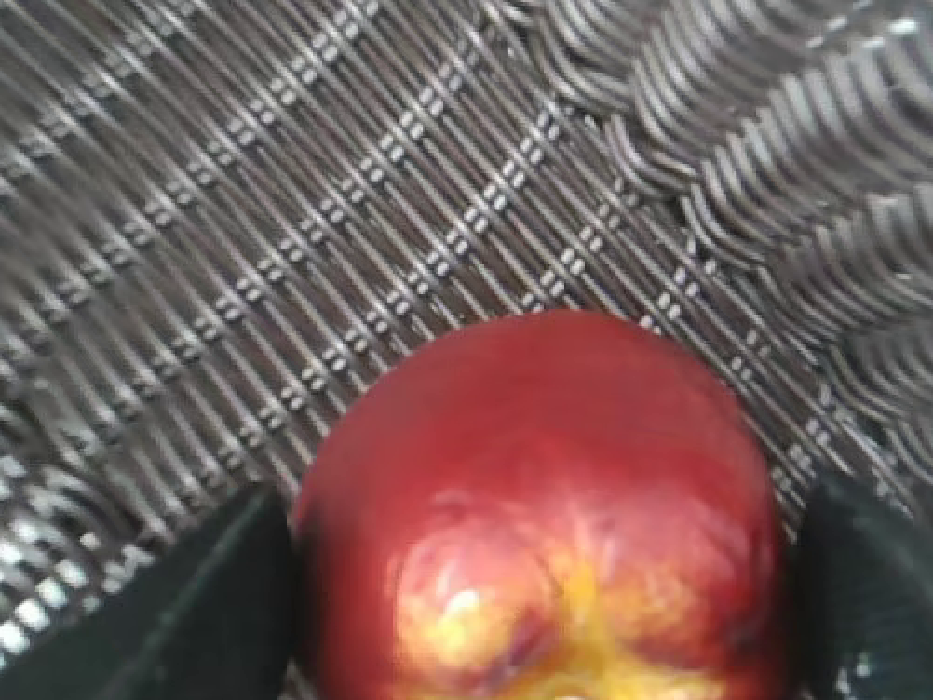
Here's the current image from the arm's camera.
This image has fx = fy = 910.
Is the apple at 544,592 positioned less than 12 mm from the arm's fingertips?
No
